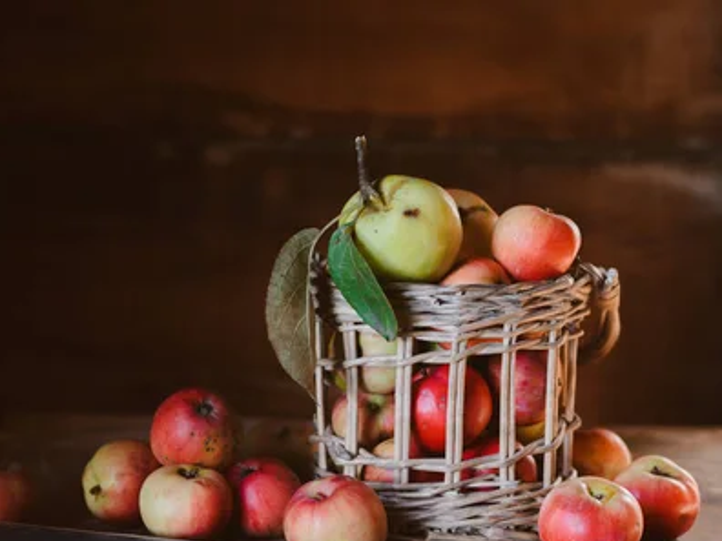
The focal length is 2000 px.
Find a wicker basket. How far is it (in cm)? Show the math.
Pixel: (458, 347)
Opposite edges: (371, 485), (611, 270)
Size in the image = √((611 − 371)² + (485 − 270)²) = 322 px
True size ≈ 19.8 cm
Depth = focal length × true size ÷ size in the image = 2000 × 19.8 ÷ 322 = 123.0 cm
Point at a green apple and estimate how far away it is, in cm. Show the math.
Pixel: (405, 228)
Opposite edges: (350, 199), (454, 255)
Size in the image = √((454 − 350)² + (255 − 199)²) = 118 px
True size ≈ 7.1 cm
Depth = focal length × true size ÷ size in the image = 2000 × 7.1 ÷ 118 = 120.3 cm
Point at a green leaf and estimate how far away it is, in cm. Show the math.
Pixel: (292, 310)
Opposite edges: (292, 237), (309, 394)
Size in the image = √((309 − 292)² + (394 − 237)²) = 158 px
True size ≈ 9.7 cm
Depth = focal length × true size ÷ size in the image = 2000 × 9.7 ÷ 158 = 122.8 cm
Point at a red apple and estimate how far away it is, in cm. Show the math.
Pixel: (589, 523)
Opposite edges: (540, 516), (640, 529)
Size in the image = √((640 − 540)² + (529 − 516)²) = 101 px
True size ≈ 6.0 cm
Depth = focal length × true size ÷ size in the image = 2000 × 6.0 ÷ 101 = 118.8 cm
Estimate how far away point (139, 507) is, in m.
1.269
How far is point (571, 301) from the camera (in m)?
1.224
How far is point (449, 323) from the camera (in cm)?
118.7
